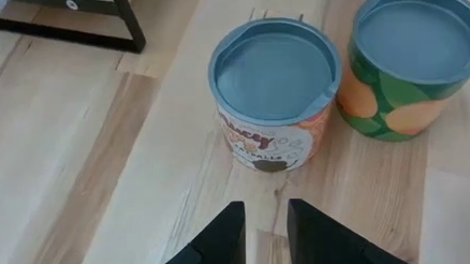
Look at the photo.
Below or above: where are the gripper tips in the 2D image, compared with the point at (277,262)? The gripper tips appear above the point at (277,262) in the 2D image.
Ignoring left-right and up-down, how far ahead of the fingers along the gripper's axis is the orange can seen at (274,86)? Approx. 8.0 cm.
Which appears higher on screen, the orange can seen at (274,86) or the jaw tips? In the picture, the orange can seen at (274,86) appears higher than the jaw tips.
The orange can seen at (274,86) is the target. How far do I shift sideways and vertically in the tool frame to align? The sideways and vertical offset from the gripper's axis to the orange can seen at (274,86) is 1.0 cm to the right and 2.8 cm up.
